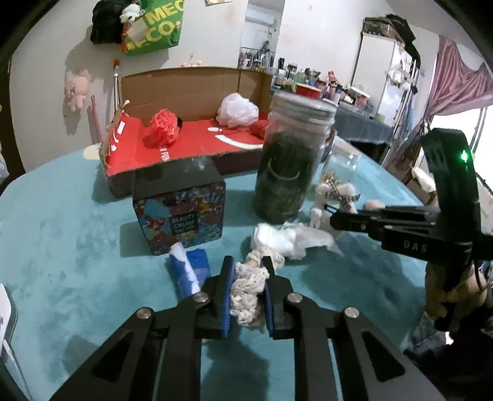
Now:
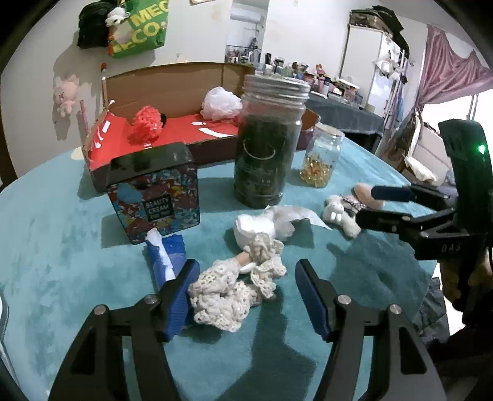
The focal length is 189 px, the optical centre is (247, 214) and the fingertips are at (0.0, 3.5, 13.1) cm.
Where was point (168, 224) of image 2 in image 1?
[191, 238]
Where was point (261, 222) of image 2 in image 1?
[278, 239]
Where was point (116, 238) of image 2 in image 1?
[136, 248]
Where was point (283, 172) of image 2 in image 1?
[304, 191]
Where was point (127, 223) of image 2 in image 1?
[151, 236]
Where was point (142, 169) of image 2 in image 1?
[169, 184]
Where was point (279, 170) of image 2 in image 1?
[300, 190]
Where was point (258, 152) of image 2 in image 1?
[283, 172]
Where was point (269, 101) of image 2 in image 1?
[296, 123]
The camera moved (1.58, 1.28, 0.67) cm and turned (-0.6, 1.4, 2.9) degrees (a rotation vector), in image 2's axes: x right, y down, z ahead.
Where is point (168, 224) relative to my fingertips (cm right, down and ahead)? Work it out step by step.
Same point in image 1: (191, 238)
Lens distortion: too large to triangulate
Depth by eye ≈ 15.0 cm
Right of the camera ≈ -6.6 cm
Down from the camera ≈ 0.9 cm
From the fingertips = (right, down, depth) − fingertips = (-6.6, 0.9, 15.0) − (0.0, 3.5, 13.1) = (-6.6, -2.6, 1.9) cm
Is that point where the fingertips would close? no
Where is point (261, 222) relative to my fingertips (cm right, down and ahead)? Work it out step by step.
Same point in image 1: (278, 239)
Lens distortion: too large to triangulate
Depth by eye ≈ 15.1 cm
Right of the camera = (x − centre x) × depth ÷ focal length = (261 − 247) × 15.1 ÷ 189 = 1.1 cm
Down from the camera = (y − centre y) × depth ÷ focal length = (222 − 214) × 15.1 ÷ 189 = 0.6 cm
From the fingertips = (right, down, depth) − fingertips = (1.1, 0.6, 15.1) − (0.0, 3.5, 13.1) = (1.1, -2.9, 2.0) cm
Is that point where the fingertips would close? no
